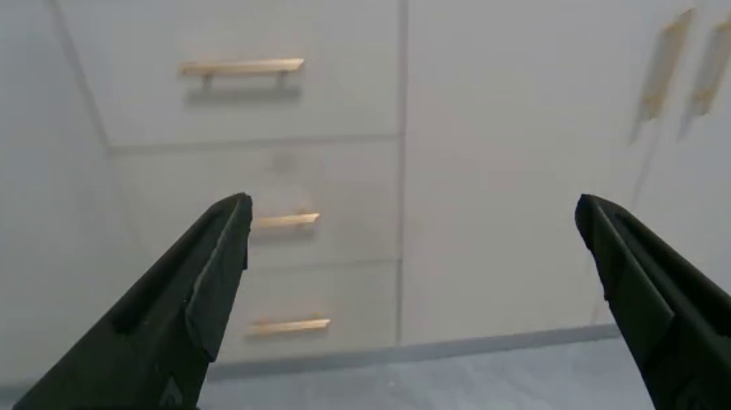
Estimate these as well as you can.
Using depth, how far is the spot at (284, 380) from the spot at (45, 62)? Reply in plain English.
Around 69.8 cm, point to point.

Is the spot at (707, 65) more remote from the camera than the spot at (45, 62)?
Yep

Of the spot at (321, 281) and the spot at (327, 110), is the latter farther from the camera?
Nope

Of the spot at (284, 380) and the spot at (135, 255), which lies nearer to the camera? Reply in plain English.
The spot at (135, 255) is nearer.

How far does the spot at (371, 110) lie from the point of view of this shot? Reply in plain English.
Roughly 65.6 cm.

Estimate the true distance between the spot at (707, 65) and the spot at (327, 110). Reply in plain English.
About 59.4 cm.

What's the straight distance from the spot at (371, 110) over to the spot at (135, 255)? Reply in plain English.
Just about 46.5 cm.

